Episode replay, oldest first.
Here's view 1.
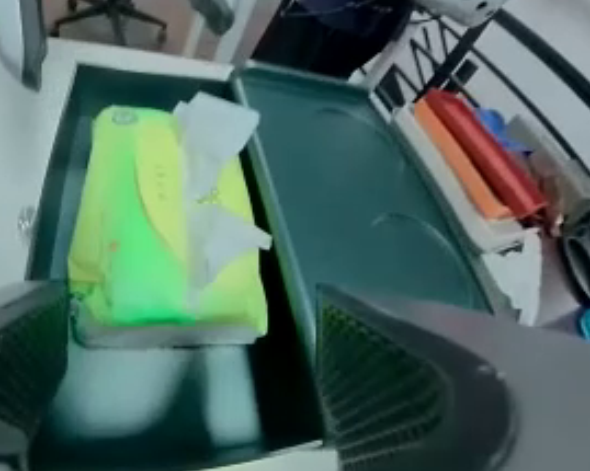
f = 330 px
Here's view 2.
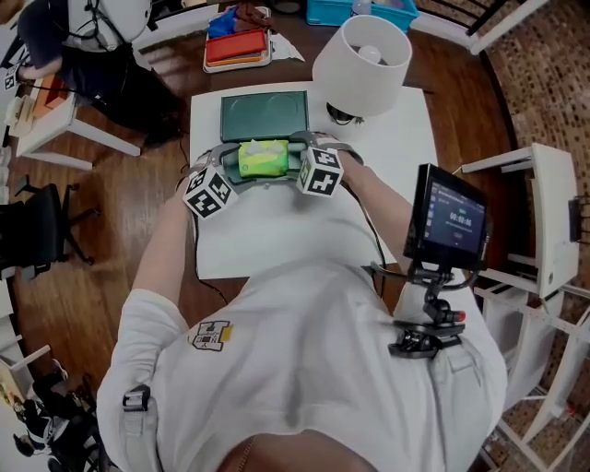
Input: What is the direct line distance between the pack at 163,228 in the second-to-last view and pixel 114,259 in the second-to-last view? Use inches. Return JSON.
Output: {"estimate_in": 1.0}
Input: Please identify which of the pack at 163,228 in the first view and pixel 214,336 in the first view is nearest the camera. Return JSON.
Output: {"estimate": "pack at 163,228 in the first view"}
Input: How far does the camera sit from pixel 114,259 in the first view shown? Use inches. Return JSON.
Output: {"estimate_in": 5.2}
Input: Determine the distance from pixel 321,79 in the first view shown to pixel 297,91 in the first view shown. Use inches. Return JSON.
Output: {"estimate_in": 1.0}
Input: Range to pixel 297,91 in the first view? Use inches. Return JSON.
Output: {"estimate_in": 10.7}
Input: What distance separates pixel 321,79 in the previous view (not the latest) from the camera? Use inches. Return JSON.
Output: {"estimate_in": 11.0}
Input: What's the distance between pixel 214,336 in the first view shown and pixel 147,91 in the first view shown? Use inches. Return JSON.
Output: {"estimate_in": 7.2}
